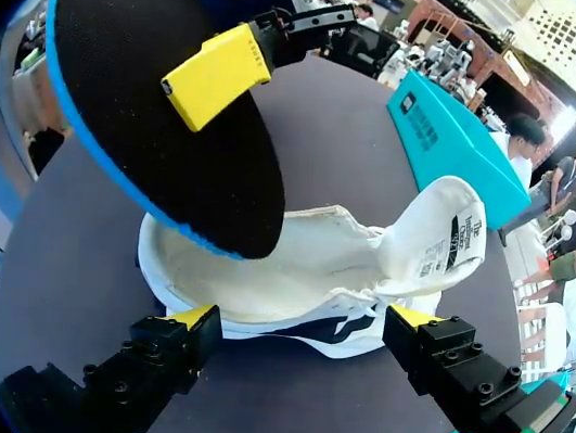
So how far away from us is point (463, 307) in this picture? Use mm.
262 mm

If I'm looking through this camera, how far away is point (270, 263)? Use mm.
163 mm

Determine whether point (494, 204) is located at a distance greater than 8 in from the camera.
yes

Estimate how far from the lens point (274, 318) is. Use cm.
11.7 cm

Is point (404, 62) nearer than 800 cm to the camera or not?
yes

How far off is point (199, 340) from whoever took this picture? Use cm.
7.9 cm

